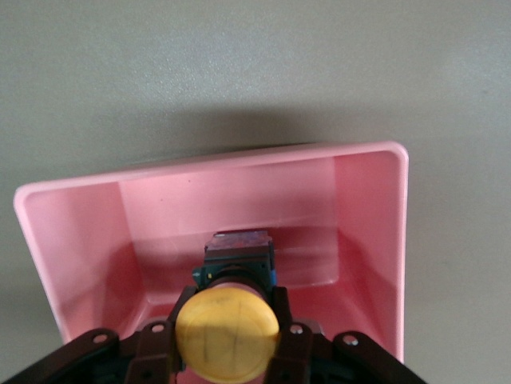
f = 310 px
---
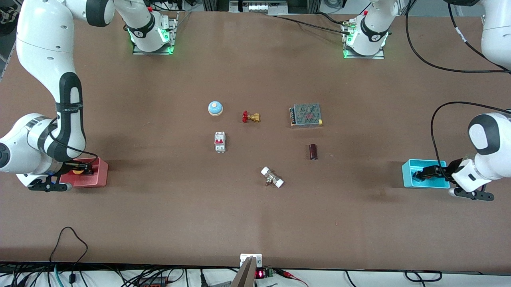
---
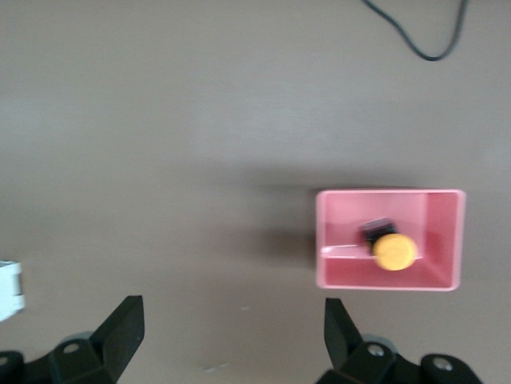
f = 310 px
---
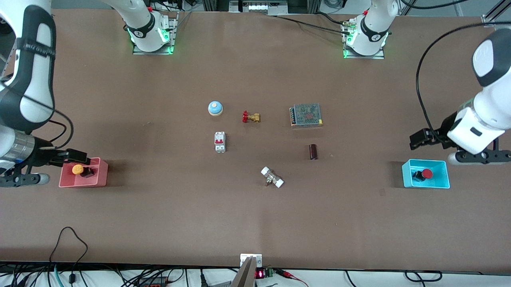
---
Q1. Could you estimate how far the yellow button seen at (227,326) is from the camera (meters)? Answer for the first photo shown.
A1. I'd estimate 0.108 m.

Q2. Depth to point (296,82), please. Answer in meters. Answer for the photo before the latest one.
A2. Somewhere near 0.379 m.

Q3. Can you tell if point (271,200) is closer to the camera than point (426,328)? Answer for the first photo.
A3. Yep.

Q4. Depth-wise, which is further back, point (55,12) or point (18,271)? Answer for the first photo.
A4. Point (18,271) is the farther one.

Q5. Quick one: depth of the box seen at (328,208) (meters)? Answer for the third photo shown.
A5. That's 0.395 m.

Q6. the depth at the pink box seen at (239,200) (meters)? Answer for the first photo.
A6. Its depth is about 0.184 m.

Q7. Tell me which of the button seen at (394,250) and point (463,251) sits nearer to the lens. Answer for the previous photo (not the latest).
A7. It looks like the button seen at (394,250) is nearer.

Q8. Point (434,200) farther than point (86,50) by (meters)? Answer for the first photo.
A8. It's 0.032 m farther away.

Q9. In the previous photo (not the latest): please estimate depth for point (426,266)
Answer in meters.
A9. Somewhere near 0.377 m.

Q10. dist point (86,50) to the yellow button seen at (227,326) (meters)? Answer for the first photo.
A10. About 0.154 m.

